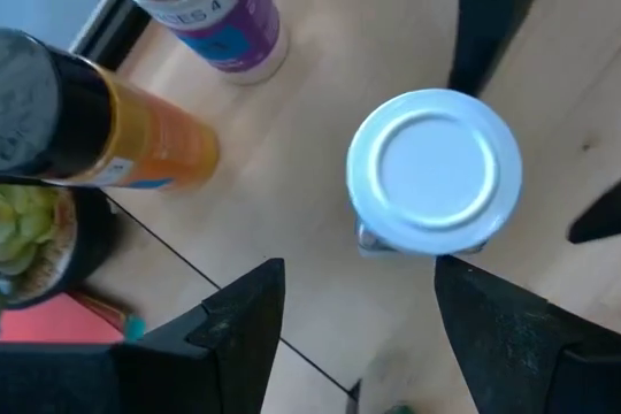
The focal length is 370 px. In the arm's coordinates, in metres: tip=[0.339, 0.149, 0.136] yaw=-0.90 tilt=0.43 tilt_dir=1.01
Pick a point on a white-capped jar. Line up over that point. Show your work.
White-capped jar: at (434, 173)
Where the gripper would land: (368, 253)
Error right in the image: about 0.021 m
Error up in the image: about 0.028 m
Image right, in the arm's axes = (cos(yaw), sin(yaw)) = (cos(-0.90), sin(-0.90)) = (0.622, -0.783)
Image up, in the arm's axes = (-sin(yaw), cos(yaw)) = (0.783, 0.622)
Move = error right * image right + error up * image up = 0.021 * (0.622, -0.783) + 0.028 * (0.783, 0.622) = (0.035, 0.001) m
Goal = tip + move = (0.339, 0.149) + (0.035, 0.001) = (0.374, 0.150) m
Length of the move = sqrt(0.035^2 + 0.001^2) = 0.035 m
Lined up before moving (within 0.02 m)? 0.035 >= 0.02, so no
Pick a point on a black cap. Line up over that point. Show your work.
Black cap: at (56, 115)
Where the gripper would land: (368, 253)
Error right in the image: about -0.087 m
Error up in the image: about 0.047 m
Image right, in the arm's axes = (cos(yaw), sin(yaw)) = (cos(-0.90), sin(-0.90)) = (0.622, -0.783)
Image up, in the arm's axes = (-sin(yaw), cos(yaw)) = (0.783, 0.622)
Move = error right * image right + error up * image up = -0.087 * (0.622, -0.783) + 0.047 * (0.783, 0.622) = (-0.017, 0.097) m
Goal = tip + move = (0.339, 0.149) + (-0.017, 0.097) = (0.322, 0.246) m
Length of the move = sqrt((-0.017)^2 + 0.097^2) = 0.098 m
Lined up before moving (within 0.02 m)? 0.098 >= 0.02, so no
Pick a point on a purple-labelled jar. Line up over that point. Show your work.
Purple-labelled jar: at (223, 35)
Where the gripper would land: (368, 253)
Error right in the image: about -0.056 m
Error up in the image: about 0.093 m
Image right, in the arm's axes = (cos(yaw), sin(yaw)) = (cos(-0.90), sin(-0.90)) = (0.622, -0.783)
Image up, in the arm's axes = (-sin(yaw), cos(yaw)) = (0.783, 0.622)
Move = error right * image right + error up * image up = -0.056 * (0.622, -0.783) + 0.093 * (0.783, 0.622) = (0.038, 0.102) m
Goal = tip + move = (0.339, 0.149) + (0.038, 0.102) = (0.377, 0.251) m
Length of the move = sqrt(0.038^2 + 0.102^2) = 0.109 m
Lined up before moving (within 0.02 m)? 0.109 >= 0.02, so no
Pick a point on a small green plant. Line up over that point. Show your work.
Small green plant: at (5, 230)
Where the gripper would land: (368, 253)
Error right in the image: about -0.193 m
Error up in the image: about 0.013 m
Image right, in the arm's axes = (cos(yaw), sin(yaw)) = (cos(-0.90), sin(-0.90)) = (0.622, -0.783)
Image up, in the arm's axes = (-sin(yaw), cos(yaw)) = (0.783, 0.622)
Move = error right * image right + error up * image up = -0.193 * (0.622, -0.783) + 0.013 * (0.783, 0.622) = (-0.110, 0.159) m
Goal = tip + move = (0.339, 0.149) + (-0.110, 0.159) = (0.229, 0.308) m
Length of the move = sqrt((-0.110)^2 + 0.159^2) = 0.193 m
Lined up before moving (within 0.02 m)? 0.193 >= 0.02, so no
